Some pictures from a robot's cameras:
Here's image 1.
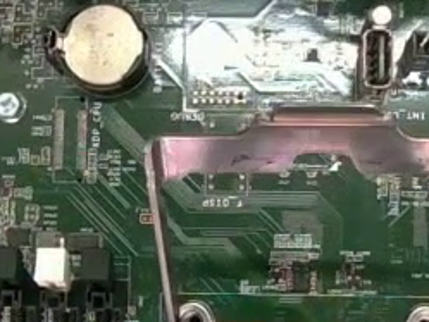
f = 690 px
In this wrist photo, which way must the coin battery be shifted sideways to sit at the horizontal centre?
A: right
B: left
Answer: A
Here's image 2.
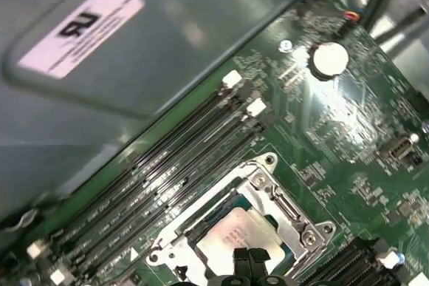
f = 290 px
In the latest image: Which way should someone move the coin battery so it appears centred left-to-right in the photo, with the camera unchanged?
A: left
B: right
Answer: A
